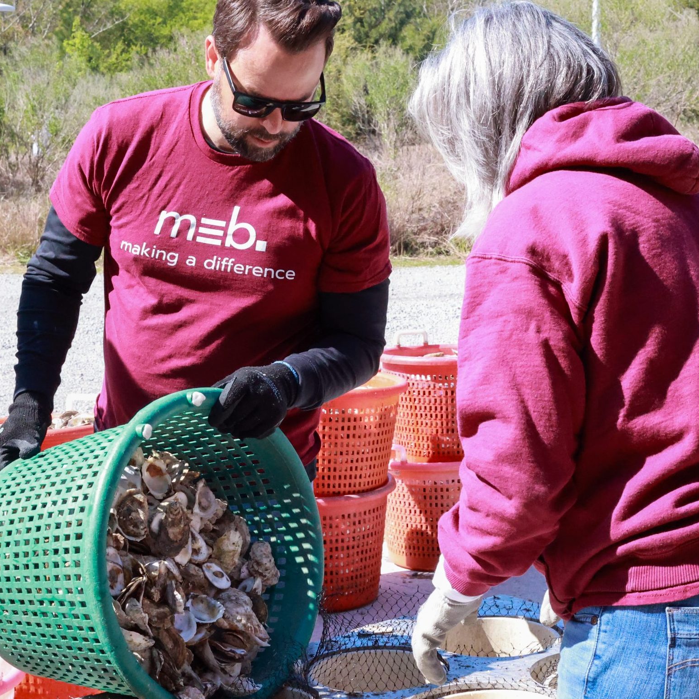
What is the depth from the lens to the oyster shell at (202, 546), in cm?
231.1
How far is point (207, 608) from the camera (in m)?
2.248
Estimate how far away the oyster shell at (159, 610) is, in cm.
212.5
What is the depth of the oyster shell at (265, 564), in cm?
239.5
